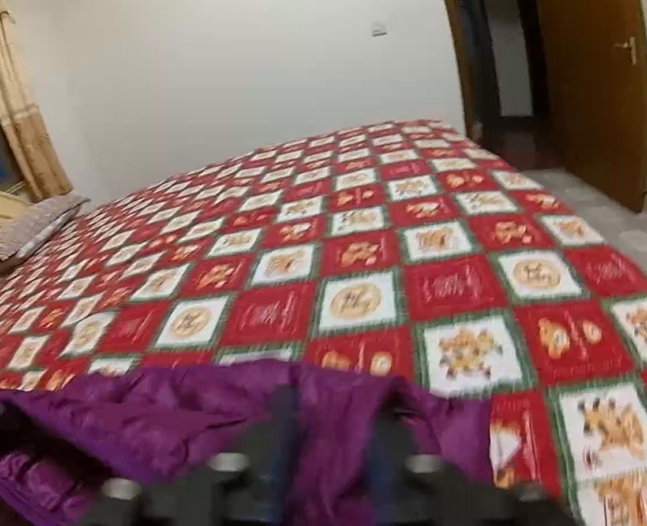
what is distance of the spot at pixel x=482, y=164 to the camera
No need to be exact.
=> About 0.62 m.
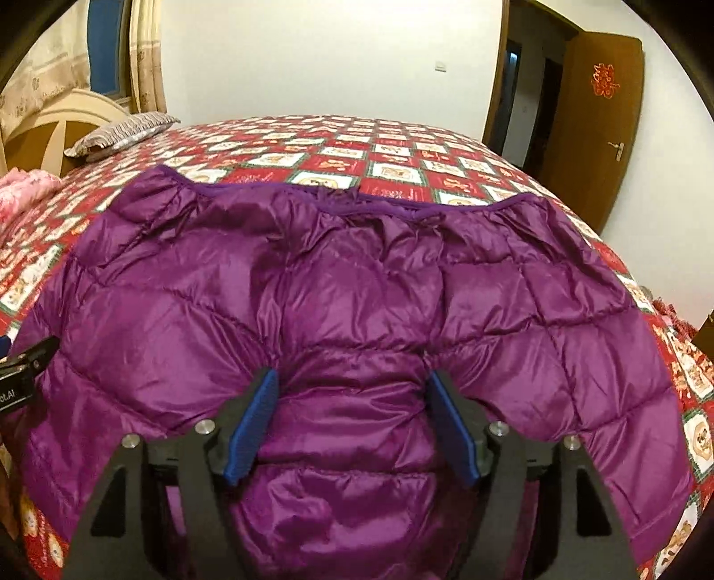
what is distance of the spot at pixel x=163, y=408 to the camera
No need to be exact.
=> About 0.08 m.
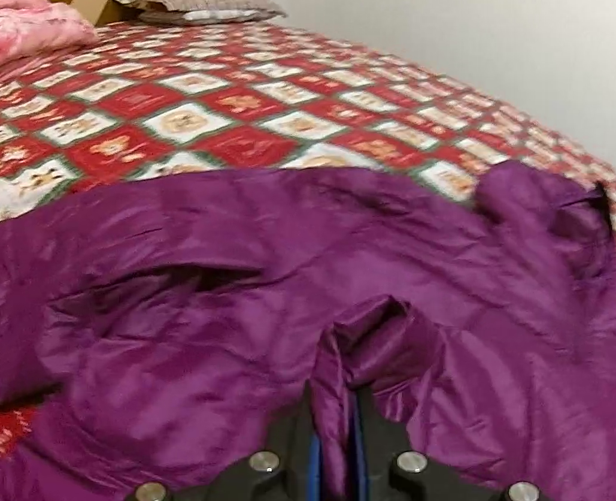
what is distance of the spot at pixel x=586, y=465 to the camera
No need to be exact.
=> About 0.12 m.
